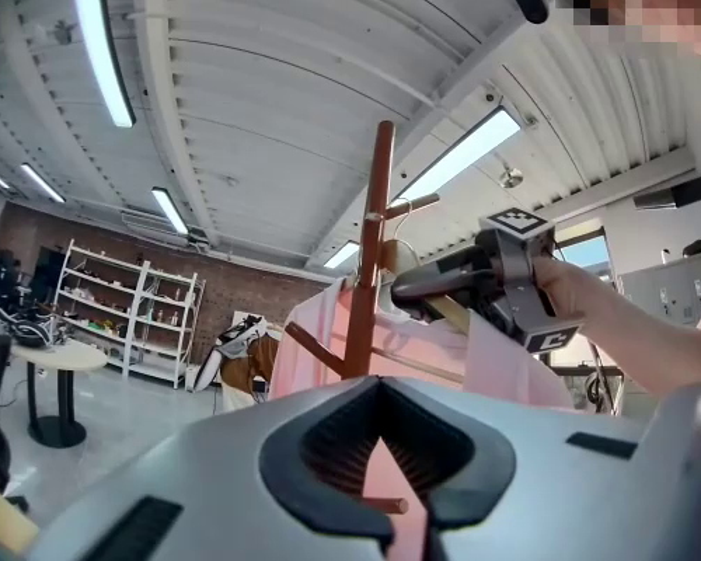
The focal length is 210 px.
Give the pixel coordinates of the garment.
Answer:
[299, 373]

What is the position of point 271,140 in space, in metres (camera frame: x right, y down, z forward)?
(-0.744, -1.251, 1.702)

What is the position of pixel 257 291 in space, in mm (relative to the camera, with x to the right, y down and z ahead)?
(-1912, 215, 4267)

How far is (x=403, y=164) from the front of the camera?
179.7 cm

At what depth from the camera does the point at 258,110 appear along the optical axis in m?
1.39

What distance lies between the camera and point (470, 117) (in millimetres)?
1165

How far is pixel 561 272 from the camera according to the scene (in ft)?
0.48

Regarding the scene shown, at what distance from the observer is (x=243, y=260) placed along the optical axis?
158.11 inches

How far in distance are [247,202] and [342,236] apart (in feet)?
4.89

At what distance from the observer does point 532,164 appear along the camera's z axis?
1.38m

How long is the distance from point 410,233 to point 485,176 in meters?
1.49

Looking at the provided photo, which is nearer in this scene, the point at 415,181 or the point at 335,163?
the point at 415,181

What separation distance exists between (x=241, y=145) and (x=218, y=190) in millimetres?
987

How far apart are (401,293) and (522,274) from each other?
0.398ft

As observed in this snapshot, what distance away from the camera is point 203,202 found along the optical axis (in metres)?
2.73

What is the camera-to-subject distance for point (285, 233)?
11.589ft

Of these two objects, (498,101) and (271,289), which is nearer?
(498,101)

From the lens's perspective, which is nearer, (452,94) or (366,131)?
(452,94)
